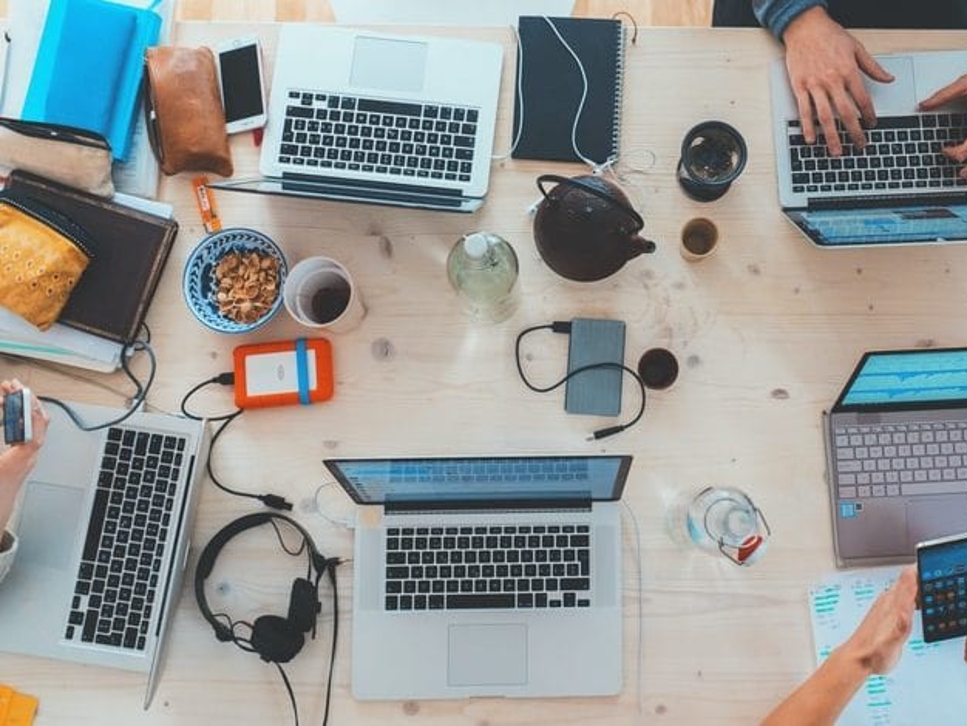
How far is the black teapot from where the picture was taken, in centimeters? About 119 cm from the camera.
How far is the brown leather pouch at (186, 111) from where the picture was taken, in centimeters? About 131 cm from the camera.
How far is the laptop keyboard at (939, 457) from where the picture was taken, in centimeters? About 131 cm from the camera.
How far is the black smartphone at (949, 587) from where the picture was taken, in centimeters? About 122 cm from the camera.
